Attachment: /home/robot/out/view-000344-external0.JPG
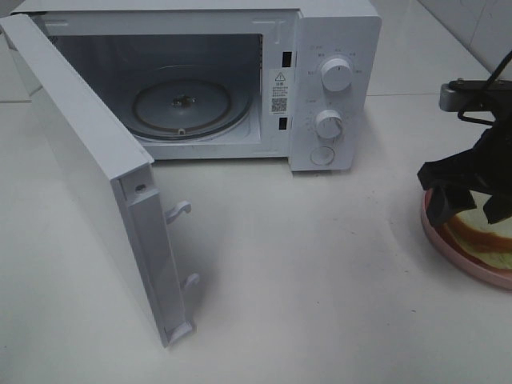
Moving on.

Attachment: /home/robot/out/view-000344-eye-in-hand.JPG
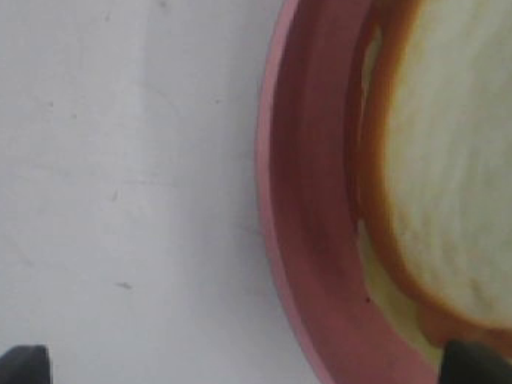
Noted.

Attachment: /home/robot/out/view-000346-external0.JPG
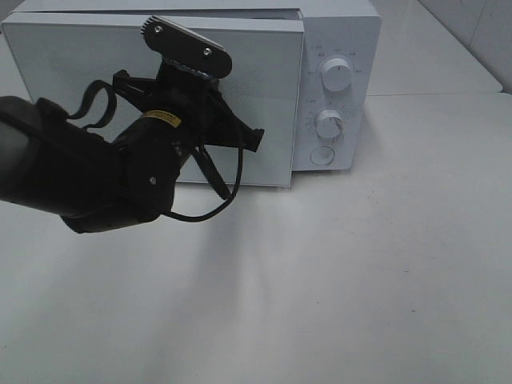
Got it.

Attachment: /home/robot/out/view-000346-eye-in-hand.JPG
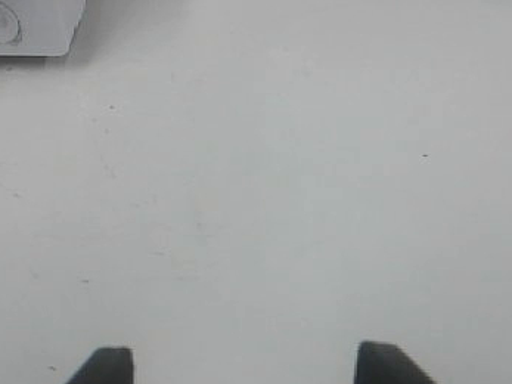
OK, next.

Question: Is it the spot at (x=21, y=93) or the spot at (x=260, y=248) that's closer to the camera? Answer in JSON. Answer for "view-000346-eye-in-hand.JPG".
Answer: {"result": "spot at (x=260, y=248)"}

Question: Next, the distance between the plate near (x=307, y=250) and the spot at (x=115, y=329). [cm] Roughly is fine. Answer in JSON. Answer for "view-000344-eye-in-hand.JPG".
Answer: {"result_cm": 7}

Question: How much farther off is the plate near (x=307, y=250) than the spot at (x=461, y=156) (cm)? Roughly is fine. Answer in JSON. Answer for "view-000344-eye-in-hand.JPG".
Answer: {"result_cm": 4}

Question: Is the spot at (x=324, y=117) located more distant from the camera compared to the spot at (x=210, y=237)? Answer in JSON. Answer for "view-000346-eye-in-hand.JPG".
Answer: {"result": true}

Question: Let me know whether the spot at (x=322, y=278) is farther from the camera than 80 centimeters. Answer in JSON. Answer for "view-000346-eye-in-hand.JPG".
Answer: {"result": false}

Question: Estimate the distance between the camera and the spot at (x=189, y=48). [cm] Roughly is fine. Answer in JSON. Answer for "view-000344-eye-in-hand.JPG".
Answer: {"result_cm": 21}

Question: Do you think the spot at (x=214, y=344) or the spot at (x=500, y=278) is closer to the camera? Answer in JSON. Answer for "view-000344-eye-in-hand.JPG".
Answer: {"result": "spot at (x=500, y=278)"}

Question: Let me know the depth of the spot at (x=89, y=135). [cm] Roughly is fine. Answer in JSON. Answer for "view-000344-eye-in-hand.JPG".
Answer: {"result_cm": 21}

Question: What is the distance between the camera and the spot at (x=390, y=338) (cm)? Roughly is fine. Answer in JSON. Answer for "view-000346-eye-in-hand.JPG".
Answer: {"result_cm": 40}

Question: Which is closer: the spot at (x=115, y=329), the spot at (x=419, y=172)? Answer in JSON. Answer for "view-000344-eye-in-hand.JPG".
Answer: {"result": "spot at (x=419, y=172)"}

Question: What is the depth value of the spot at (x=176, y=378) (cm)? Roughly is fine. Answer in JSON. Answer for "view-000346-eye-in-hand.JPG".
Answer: {"result_cm": 38}

